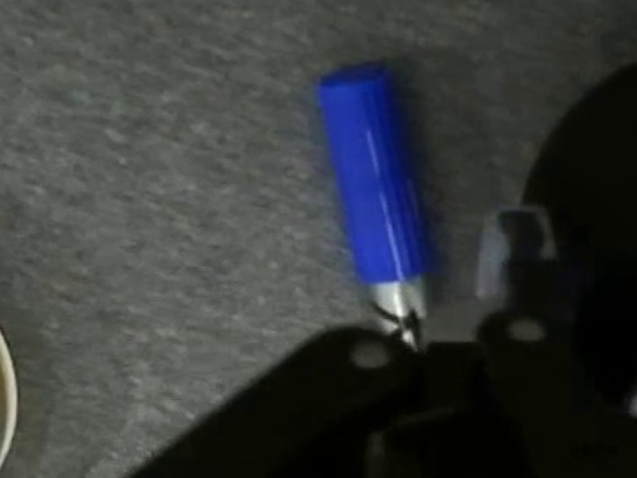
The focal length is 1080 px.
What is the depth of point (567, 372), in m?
0.116
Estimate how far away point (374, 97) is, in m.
0.227
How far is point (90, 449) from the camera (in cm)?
27.1
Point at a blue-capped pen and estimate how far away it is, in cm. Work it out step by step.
Location: (367, 138)
Edge pixels: (343, 214), (418, 198)
Span in pixels = √((418 - 343)² + (214 - 198)²) = 77 px
Actual span ≈ 1.7 cm
Depth = focal length × actual span / span in pixels = 1080 × 1.7 / 77 = 23.8 cm
